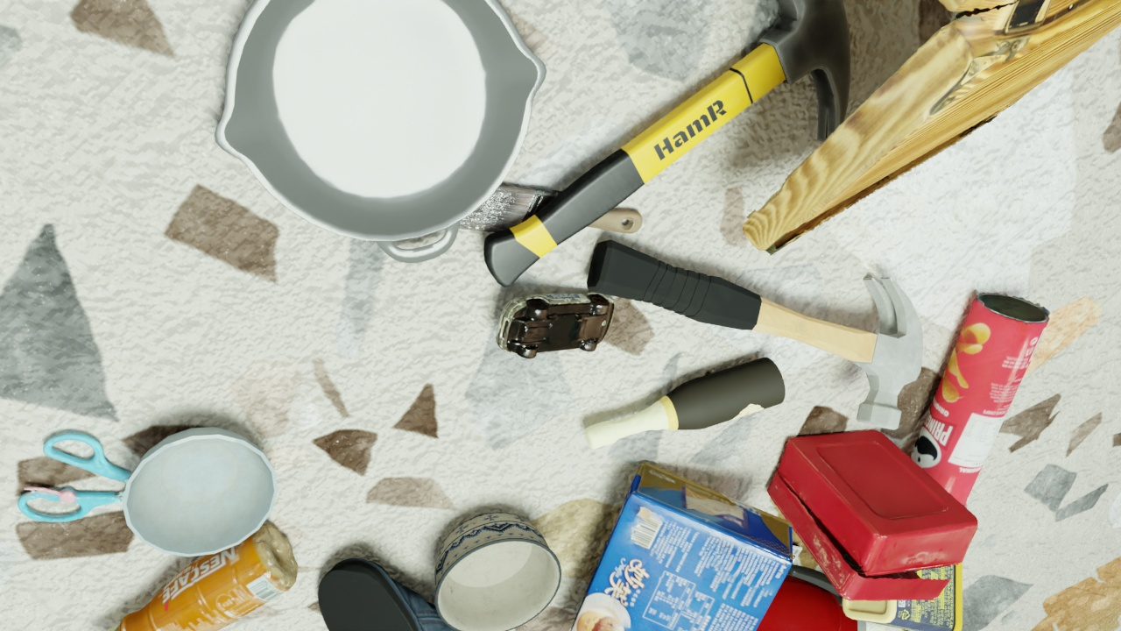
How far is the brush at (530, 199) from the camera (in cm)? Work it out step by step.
Edges: (460, 222), (641, 223)
True size across the view ≈ 13.9 cm
Apparent size = √((641 − 460)² + (223 − 222)²) = 181 px
Focal length ≈ 800 px
Depth = focal length × true size ÷ apparent size = 800 × 13.9 ÷ 181 = 61.4 cm
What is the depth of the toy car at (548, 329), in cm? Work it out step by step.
Edges: (499, 328), (611, 322)
True size across the view ≈ 9.1 cm
Apparent size = √((611 − 499)² + (328 − 322)²) = 112 px
Depth = focal length × true size ÷ apparent size = 800 × 9.1 ÷ 112 = 65.0 cm
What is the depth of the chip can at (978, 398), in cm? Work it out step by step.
Edges: (1017, 298), (937, 482)
True size across the view ≈ 20.6 cm
Apparent size = √((1017 − 937)² + (482 − 298)²) = 201 px
Depth = focal length × true size ÷ apparent size = 800 × 20.6 ÷ 201 = 82.0 cm
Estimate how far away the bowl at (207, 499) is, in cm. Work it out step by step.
Edges: (123, 491), (275, 491)
True size across the view ≈ 11.7 cm
Apparent size = 275 − 123 = 152 px
Depth = focal length × true size ÷ apparent size = 800 × 11.7 ÷ 152 = 61.6 cm
